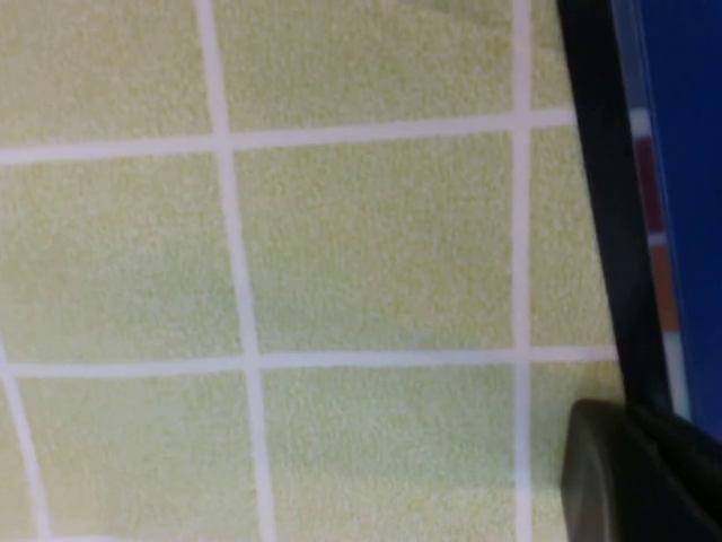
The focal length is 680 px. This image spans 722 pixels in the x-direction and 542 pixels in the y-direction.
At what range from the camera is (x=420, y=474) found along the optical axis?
0.483 ft

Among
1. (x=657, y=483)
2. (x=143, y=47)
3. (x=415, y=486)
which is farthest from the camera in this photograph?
(x=415, y=486)

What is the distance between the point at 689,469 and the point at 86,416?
12.0 centimetres

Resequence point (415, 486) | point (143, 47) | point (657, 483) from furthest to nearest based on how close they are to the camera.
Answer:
point (415, 486) > point (143, 47) > point (657, 483)

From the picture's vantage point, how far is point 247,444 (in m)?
0.15

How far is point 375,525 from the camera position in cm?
15.2

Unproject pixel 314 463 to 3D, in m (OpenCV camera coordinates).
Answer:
(-0.009, 0.040, 0.149)

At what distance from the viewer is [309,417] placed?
146mm

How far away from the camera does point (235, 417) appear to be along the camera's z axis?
148 mm

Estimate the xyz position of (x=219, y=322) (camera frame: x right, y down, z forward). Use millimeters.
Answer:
(-29, 9, 141)

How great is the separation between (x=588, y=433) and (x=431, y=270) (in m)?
0.04

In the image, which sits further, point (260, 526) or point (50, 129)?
point (260, 526)

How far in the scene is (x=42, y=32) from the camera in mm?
127

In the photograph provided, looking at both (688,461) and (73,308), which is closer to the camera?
(688,461)

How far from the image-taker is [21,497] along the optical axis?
158 millimetres

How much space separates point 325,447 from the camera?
14.8cm

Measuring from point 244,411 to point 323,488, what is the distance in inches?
0.97

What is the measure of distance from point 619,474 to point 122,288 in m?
0.10

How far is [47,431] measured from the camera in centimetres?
15.3

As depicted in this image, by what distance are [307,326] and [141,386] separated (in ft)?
0.13

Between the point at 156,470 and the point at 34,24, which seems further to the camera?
the point at 156,470

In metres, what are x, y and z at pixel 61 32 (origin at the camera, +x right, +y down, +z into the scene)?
(-0.054, -0.046, 0.127)

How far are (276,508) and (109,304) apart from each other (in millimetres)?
58
